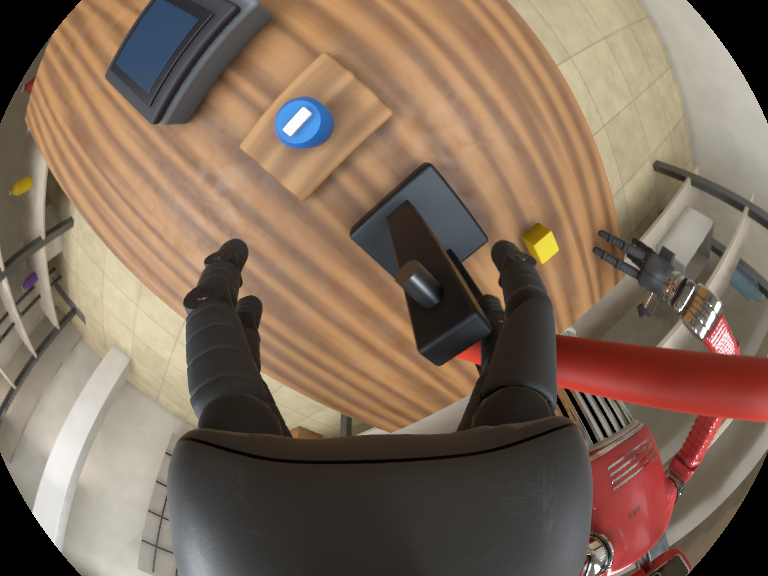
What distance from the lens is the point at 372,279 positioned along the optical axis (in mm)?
384

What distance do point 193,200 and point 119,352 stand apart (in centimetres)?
288.8

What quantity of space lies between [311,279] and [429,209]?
0.668 feet

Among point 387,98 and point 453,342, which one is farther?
point 387,98

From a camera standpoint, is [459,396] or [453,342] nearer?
[453,342]

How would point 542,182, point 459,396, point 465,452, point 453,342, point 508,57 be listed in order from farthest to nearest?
1. point 459,396
2. point 542,182
3. point 508,57
4. point 453,342
5. point 465,452

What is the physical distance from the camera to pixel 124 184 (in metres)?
0.24

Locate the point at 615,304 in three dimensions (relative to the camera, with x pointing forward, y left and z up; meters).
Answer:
(1.085, -1.425, -0.102)

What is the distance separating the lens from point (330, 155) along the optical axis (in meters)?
0.26

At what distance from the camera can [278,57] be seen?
0.656 feet

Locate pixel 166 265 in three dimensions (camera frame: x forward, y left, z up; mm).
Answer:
(338, 397, 41)

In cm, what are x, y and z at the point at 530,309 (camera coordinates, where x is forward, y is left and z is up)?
(6.8, -4.5, -0.7)

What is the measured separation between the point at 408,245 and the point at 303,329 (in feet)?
0.99

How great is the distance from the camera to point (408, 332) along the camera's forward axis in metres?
0.45

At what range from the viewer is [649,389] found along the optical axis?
0.185 feet

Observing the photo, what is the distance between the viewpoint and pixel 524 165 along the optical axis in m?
0.30

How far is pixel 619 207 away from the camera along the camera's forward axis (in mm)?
1116

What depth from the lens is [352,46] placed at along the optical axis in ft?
0.67

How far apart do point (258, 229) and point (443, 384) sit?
1.638 feet

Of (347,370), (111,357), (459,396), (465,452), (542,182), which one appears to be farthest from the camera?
(111,357)

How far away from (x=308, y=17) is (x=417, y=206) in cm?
30.0

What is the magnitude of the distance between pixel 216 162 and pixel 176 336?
6.276 feet

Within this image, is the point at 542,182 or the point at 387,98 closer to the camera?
the point at 387,98
